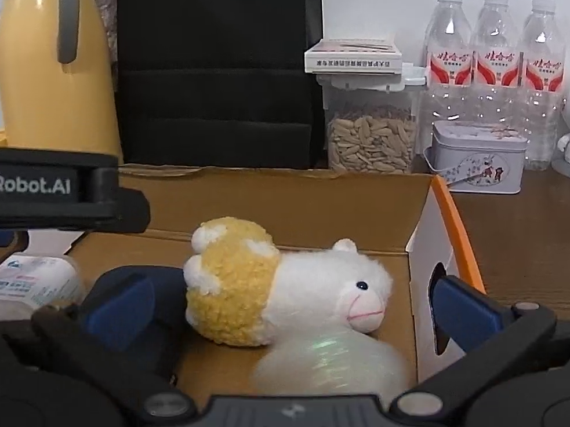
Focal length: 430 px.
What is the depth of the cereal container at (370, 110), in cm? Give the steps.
Actual size ~ 10.1 cm
Edge pixels: (327, 127), (417, 116)
Size in the image = sqrt((417 - 327)**2 + (127 - 116)**2) = 91 px
Distance = focal length * actual size / size in the image = 430 * 10.1 / 91 = 47.7 cm
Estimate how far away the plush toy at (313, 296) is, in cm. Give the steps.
Actual size ~ 11.2 cm
Edge pixels: (184, 272), (384, 310)
Size in the image = sqrt((384 - 184)**2 + (310 - 272)**2) = 204 px
Distance = focal length * actual size / size in the image = 430 * 11.2 / 204 = 23.6 cm
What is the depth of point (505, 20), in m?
0.48
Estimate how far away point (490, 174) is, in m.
0.45
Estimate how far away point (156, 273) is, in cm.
27.6
